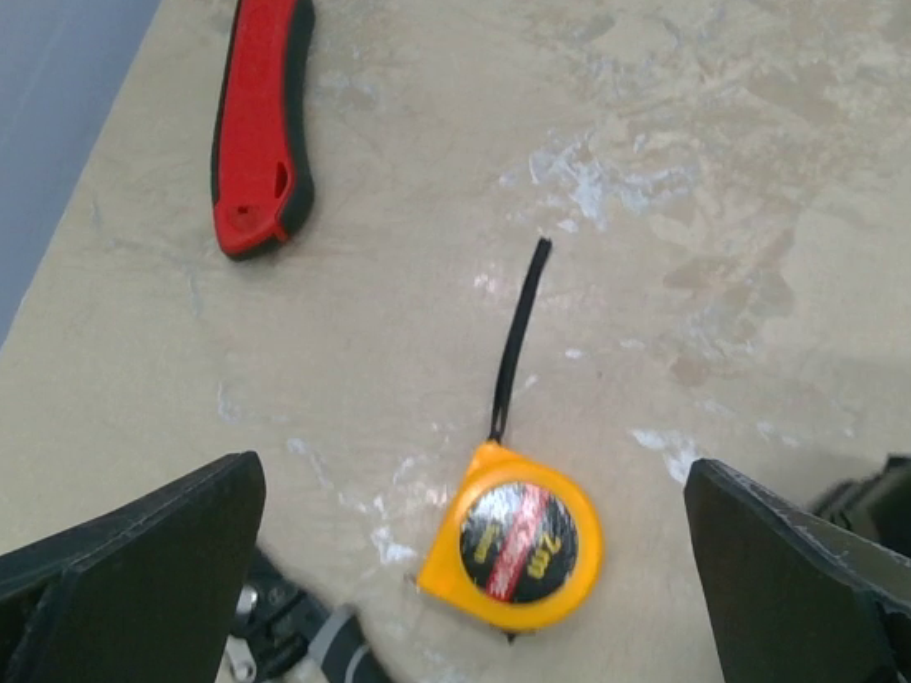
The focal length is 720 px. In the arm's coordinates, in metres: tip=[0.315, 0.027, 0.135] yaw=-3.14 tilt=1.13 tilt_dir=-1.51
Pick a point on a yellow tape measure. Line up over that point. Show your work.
Yellow tape measure: at (513, 534)
Where the gripper would land: (519, 510)
Offset right in the image ≈ -0.002 m
Offset up in the image ≈ -0.008 m
Image right, in the arm's axes = (cos(yaw), sin(yaw)) = (cos(-3.14), sin(-3.14)) = (-1.000, -0.002)
Image up, in the arm's axes = (-sin(yaw), cos(yaw)) = (0.002, -1.000)
Move = offset right * image right + offset up * image up = -0.002 * (-1.000, -0.002) + (-0.008) * (0.002, -1.000) = (0.002, 0.008) m
Target = tip + move = (0.315, 0.027) + (0.002, 0.008) = (0.317, 0.035) m
Length of the move = sqrt(0.002^2 + 0.008^2) = 0.008 m
Lined up before moving (within 0.02 m)? 0.008 < 0.02, so yes
